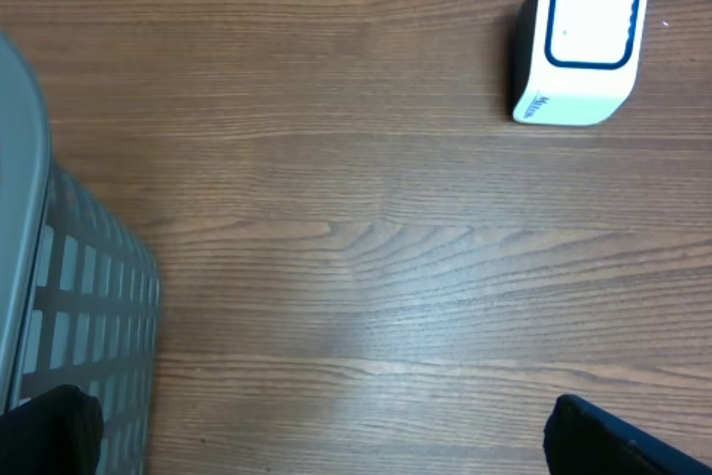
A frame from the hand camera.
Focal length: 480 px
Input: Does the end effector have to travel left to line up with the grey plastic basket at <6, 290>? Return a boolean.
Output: True
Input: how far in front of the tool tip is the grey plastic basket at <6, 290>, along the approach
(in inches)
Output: 2.3 in.
